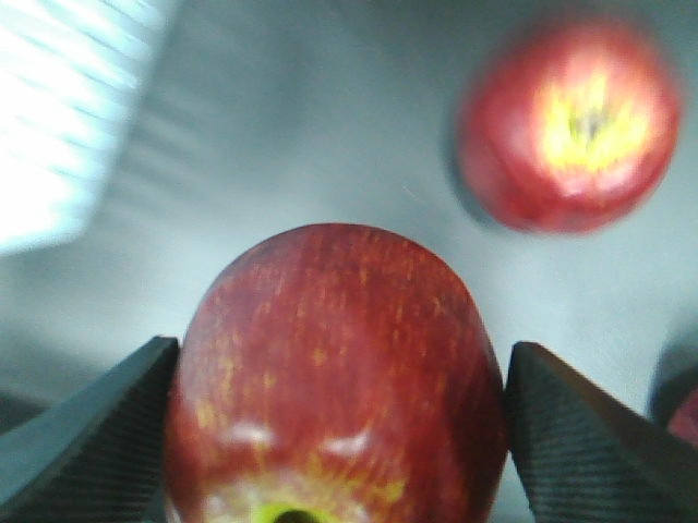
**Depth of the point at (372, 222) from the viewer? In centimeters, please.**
28.5 centimeters.

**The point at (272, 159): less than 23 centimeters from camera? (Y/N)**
N

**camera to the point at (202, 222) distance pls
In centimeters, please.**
The camera is 30.5 centimeters from the point at (202, 222).

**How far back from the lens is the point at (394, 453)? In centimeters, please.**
The camera is 8.5 centimeters from the point at (394, 453).

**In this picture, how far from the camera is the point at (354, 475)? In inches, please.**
Approximately 3.3 inches.

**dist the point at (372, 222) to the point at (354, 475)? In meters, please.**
Roughly 0.207 meters in a straight line.

